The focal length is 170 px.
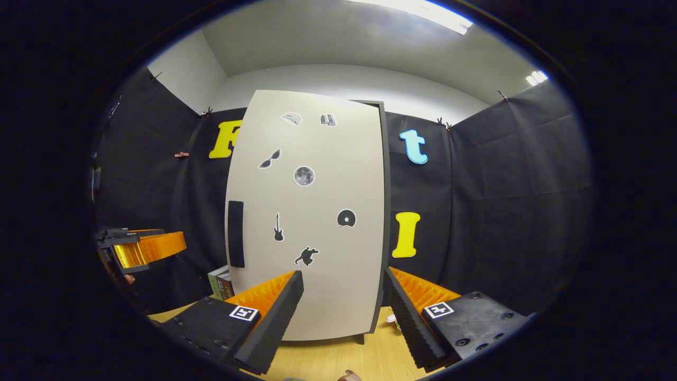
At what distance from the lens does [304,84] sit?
105.1 cm

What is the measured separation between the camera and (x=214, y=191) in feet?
2.58

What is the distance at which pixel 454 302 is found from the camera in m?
0.06

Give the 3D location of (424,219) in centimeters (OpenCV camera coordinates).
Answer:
(46.8, 15.9, 83.9)

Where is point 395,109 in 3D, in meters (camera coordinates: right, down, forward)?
(0.387, -0.662, 0.993)

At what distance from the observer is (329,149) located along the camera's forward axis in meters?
0.32

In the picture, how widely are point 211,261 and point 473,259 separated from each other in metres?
1.45

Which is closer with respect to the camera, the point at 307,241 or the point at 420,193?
the point at 307,241

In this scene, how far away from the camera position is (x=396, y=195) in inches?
33.81

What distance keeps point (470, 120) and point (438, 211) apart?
2.201 ft

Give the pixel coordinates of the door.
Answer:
(312, 212)

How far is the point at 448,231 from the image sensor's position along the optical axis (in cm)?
82.4

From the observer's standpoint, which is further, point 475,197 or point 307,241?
point 475,197

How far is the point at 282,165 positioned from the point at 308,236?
15.3cm

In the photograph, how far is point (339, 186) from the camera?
318mm

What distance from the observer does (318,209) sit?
0.30 m

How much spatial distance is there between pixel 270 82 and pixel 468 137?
156.0 cm

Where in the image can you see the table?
(338, 360)
